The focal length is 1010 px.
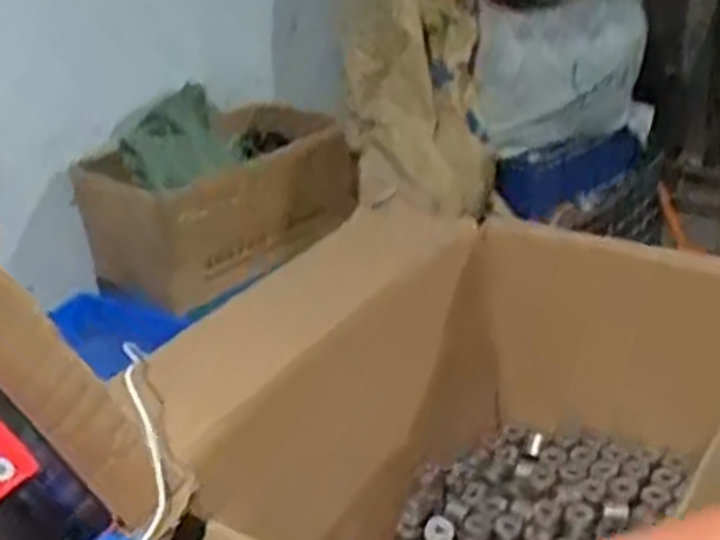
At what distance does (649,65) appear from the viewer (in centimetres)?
222.1

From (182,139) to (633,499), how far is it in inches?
32.91

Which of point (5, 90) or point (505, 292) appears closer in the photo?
point (505, 292)

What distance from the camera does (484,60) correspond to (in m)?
1.868

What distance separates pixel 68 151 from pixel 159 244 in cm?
93.6

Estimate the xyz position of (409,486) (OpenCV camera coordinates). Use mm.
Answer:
(48, 210, 978)

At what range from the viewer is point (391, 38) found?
5.834 ft

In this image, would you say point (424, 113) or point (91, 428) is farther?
point (424, 113)

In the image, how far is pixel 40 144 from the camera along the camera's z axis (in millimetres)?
2211

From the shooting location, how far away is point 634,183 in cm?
224.6

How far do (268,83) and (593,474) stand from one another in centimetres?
114.3

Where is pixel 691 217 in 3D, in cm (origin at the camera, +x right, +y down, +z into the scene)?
(81.9, -12.9, 245.6)

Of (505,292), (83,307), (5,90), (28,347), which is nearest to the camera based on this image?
(28,347)

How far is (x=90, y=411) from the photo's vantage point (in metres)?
0.647

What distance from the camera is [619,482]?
3.136 feet

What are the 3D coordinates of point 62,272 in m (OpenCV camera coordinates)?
(-0.693, 0.006, 2.369)

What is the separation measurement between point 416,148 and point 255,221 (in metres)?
0.480

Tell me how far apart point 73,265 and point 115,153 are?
985 millimetres

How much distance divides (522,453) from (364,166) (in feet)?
2.861

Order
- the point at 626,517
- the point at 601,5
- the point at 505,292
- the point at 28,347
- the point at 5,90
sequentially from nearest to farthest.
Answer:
1. the point at 28,347
2. the point at 626,517
3. the point at 505,292
4. the point at 601,5
5. the point at 5,90

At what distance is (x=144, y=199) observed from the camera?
1.338 m

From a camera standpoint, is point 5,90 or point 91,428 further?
point 5,90

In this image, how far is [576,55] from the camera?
75.22 inches
